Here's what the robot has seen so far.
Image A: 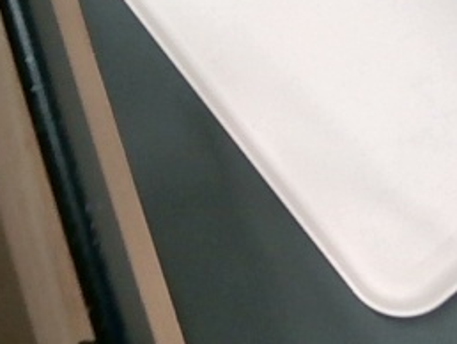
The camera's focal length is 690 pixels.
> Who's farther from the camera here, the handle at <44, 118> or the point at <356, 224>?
point at <356, 224>
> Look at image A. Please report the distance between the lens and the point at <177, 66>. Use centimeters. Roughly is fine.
43
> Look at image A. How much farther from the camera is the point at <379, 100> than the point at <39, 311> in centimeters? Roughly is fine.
20
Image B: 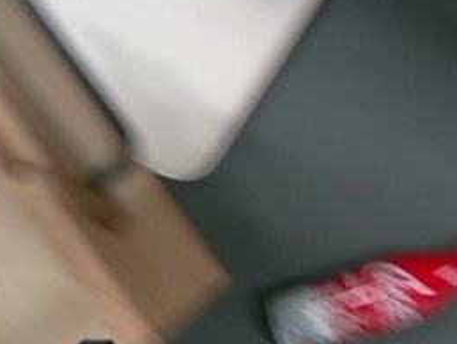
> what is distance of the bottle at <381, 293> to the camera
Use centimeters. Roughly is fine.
55
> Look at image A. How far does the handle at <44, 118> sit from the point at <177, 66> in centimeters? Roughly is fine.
28
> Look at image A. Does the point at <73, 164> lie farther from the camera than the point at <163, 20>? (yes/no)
No
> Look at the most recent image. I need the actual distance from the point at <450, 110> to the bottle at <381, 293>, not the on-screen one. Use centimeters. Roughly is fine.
16
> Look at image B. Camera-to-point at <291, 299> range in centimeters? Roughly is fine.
58
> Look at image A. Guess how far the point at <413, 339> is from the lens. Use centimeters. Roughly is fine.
39
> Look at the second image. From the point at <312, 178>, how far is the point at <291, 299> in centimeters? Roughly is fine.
10
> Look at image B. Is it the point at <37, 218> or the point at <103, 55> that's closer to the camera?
point at <37, 218>
